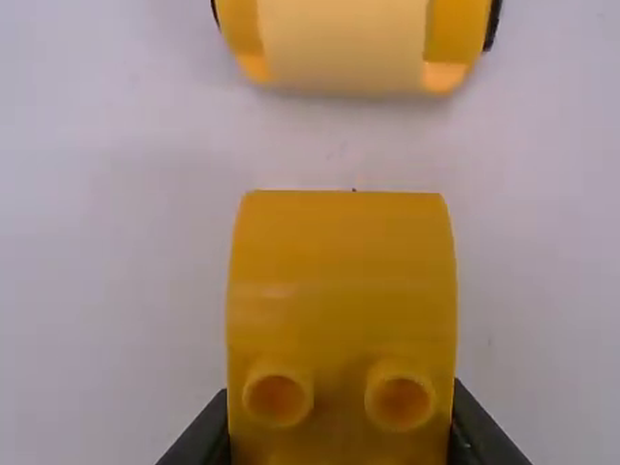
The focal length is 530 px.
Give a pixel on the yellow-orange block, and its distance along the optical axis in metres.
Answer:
(341,242), 0.078 metres

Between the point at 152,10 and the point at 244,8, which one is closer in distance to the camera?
the point at 244,8

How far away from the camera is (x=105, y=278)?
0.497 feet

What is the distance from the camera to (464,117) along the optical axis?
0.13 m

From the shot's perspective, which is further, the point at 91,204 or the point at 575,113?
the point at 91,204

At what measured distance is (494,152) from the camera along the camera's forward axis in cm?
13.0

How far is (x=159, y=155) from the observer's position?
14.6 centimetres

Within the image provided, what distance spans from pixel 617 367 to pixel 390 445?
84 mm

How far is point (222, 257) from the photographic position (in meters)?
0.14

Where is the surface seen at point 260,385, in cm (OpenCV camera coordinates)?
(-0.7, 2.1, 7.5)

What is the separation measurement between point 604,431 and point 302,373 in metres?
0.10

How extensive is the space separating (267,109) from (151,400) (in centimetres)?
8.7

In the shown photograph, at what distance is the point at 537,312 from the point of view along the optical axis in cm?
13.1

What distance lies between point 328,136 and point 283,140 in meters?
0.01

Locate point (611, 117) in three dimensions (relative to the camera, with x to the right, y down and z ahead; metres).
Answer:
(0.073, -0.028, 0.124)

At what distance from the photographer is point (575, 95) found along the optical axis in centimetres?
12.5

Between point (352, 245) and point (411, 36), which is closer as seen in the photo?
point (352, 245)

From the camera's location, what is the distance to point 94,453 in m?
0.16
